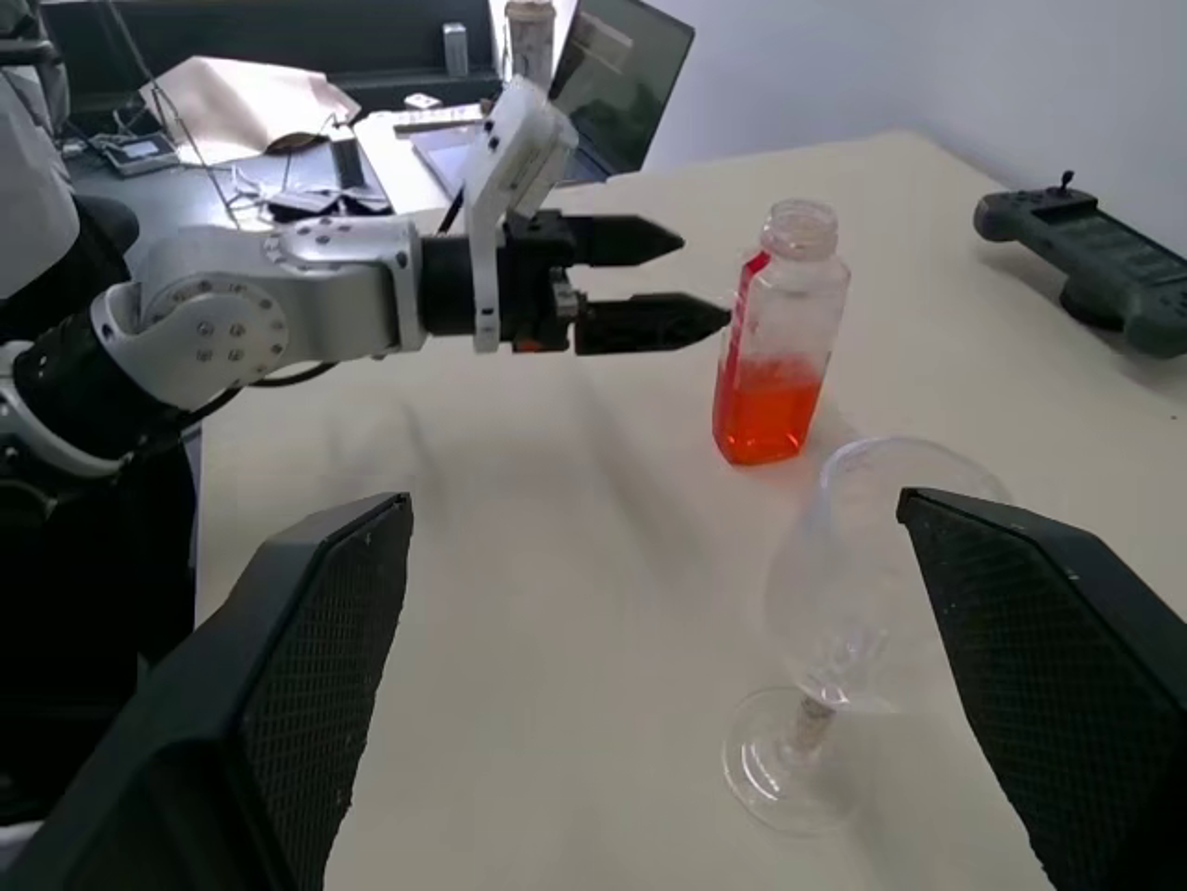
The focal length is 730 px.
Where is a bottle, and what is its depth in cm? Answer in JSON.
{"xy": [792, 286], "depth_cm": 36.5}
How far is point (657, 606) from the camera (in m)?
0.379
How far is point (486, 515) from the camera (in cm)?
42.4
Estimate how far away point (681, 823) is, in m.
0.304
